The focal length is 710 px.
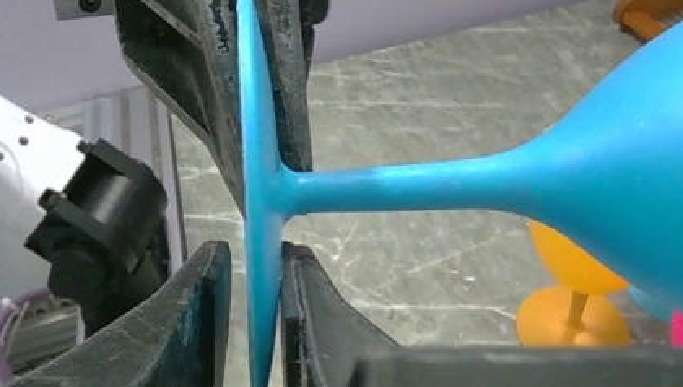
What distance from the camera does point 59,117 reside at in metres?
0.734

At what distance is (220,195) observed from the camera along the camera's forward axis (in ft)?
2.065

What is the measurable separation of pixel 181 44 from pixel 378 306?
1.256 ft

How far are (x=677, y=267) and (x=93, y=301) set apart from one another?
410 mm

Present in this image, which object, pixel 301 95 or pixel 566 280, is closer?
pixel 301 95

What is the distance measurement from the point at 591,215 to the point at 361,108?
1.870ft

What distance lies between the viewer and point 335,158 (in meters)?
0.652

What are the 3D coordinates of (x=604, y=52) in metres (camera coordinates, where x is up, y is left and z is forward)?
(0.140, -0.259, 0.721)

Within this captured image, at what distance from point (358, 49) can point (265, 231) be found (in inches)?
26.53

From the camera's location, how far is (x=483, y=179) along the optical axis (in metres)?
0.133

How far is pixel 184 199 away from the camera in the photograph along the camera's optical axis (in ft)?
2.079

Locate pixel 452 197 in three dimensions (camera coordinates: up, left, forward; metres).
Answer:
(-0.001, -0.020, 0.133)

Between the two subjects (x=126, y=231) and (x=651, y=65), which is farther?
(x=126, y=231)

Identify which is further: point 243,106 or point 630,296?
point 630,296

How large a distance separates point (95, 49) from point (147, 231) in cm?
32.8

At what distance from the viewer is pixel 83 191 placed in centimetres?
43.7

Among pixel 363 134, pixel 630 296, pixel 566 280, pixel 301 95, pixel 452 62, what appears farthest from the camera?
pixel 452 62

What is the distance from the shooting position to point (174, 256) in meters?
0.582

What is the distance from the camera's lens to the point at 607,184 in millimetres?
130

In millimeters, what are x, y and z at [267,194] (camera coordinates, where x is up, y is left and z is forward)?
(0, 13, 120)

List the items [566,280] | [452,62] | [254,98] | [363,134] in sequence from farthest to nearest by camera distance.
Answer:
[452,62]
[363,134]
[566,280]
[254,98]

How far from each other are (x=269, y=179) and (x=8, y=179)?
34.9cm

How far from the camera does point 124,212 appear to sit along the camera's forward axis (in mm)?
445
